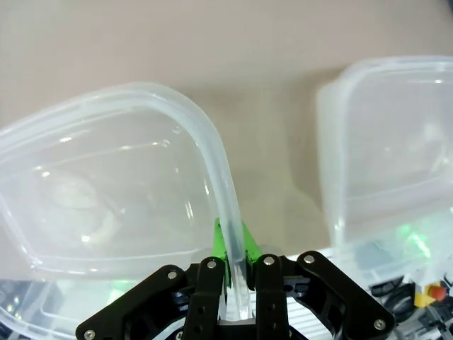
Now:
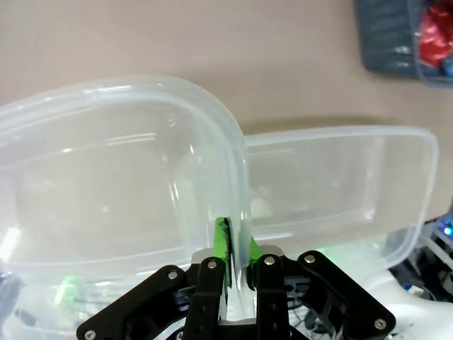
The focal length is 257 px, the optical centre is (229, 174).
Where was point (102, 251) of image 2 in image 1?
[179, 248]
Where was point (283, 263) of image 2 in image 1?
on the gripper
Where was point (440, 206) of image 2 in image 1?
out of view
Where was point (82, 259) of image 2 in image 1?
[149, 262]
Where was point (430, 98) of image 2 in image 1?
out of view
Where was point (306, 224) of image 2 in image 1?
[418, 187]
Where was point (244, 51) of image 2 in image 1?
out of view
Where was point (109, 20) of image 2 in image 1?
out of view
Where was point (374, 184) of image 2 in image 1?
out of view
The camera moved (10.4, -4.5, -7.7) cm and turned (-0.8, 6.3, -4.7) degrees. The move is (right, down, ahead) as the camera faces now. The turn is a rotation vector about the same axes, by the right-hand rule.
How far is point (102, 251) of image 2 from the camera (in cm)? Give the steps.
In image 1: (179, 248)
Lens distortion: too large to triangulate
Estimated depth ≈ 35.9 cm
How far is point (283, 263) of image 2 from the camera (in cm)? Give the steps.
In image 1: it moves with the camera, so can't triangulate
Estimated depth ≈ 11.0 cm
